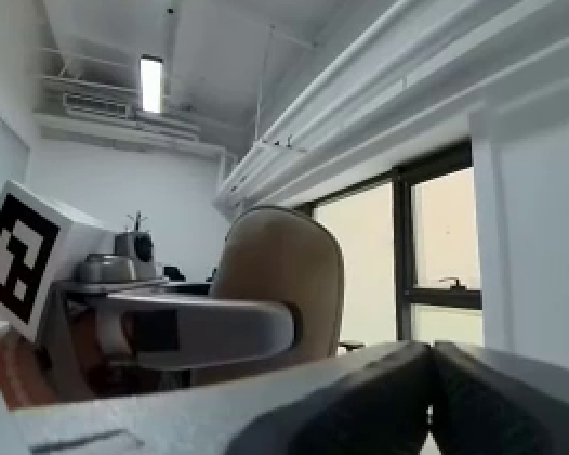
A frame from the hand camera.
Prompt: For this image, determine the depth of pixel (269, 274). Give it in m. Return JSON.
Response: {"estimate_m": 0.19}

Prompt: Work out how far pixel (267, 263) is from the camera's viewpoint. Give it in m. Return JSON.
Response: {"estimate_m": 0.19}

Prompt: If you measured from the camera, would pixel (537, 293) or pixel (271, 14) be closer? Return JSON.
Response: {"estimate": "pixel (537, 293)"}

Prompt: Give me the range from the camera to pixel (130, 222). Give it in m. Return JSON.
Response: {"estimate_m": 5.16}

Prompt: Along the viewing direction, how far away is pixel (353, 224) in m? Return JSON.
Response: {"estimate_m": 2.92}

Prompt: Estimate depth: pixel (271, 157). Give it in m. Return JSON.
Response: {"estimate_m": 3.05}

